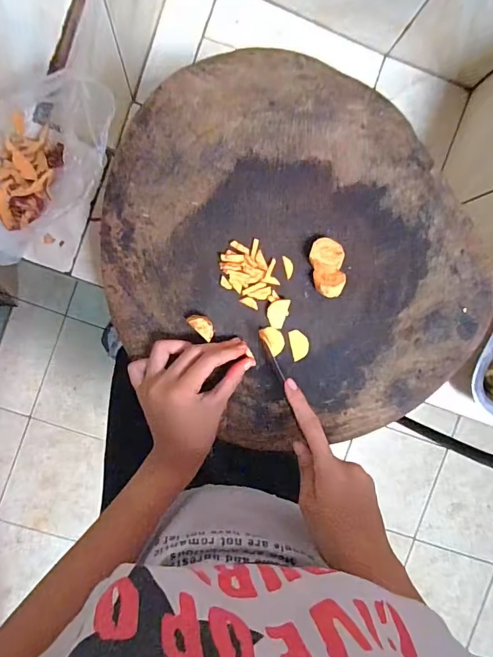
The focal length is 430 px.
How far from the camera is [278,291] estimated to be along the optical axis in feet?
1.35

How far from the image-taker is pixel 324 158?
41.4 centimetres

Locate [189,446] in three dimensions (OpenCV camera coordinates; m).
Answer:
(-0.048, 0.100, 0.364)

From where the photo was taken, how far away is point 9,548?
1198 millimetres

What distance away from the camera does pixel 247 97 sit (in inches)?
16.04

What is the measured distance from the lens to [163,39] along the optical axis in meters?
0.73

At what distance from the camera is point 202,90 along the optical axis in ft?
1.31

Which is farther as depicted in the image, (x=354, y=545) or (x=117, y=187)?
(x=117, y=187)

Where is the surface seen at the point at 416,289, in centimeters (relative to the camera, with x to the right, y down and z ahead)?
(16.7, -3.8, 42.8)

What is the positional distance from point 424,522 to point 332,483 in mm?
1257

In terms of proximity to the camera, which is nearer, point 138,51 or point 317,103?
point 317,103

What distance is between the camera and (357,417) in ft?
1.37

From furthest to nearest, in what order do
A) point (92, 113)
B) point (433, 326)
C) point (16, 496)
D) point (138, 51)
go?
point (16, 496) > point (138, 51) > point (433, 326) > point (92, 113)

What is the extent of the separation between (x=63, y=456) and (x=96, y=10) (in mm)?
1088

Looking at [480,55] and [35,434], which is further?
[35,434]

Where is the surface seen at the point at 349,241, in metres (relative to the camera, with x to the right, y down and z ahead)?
(0.099, -0.083, 0.420)

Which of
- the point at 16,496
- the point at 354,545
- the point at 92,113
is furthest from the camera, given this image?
the point at 16,496

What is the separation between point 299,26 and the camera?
750 millimetres

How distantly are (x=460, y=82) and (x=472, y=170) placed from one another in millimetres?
219

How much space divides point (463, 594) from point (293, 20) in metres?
1.68

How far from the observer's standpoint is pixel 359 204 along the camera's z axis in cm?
42.2

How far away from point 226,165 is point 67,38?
22.0cm

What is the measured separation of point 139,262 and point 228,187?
0.350 ft
